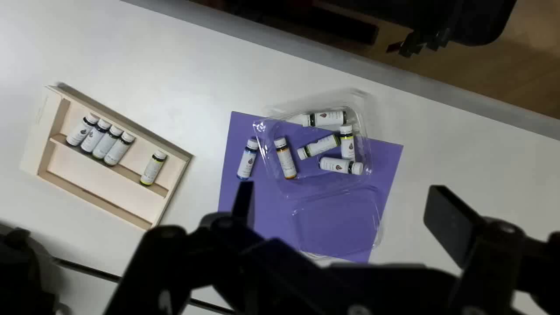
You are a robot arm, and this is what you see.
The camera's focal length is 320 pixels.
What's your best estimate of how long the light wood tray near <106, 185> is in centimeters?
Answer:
I'd say 28.6 centimeters.
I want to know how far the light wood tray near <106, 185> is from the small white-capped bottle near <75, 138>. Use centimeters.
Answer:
That's roughly 10.9 centimeters.
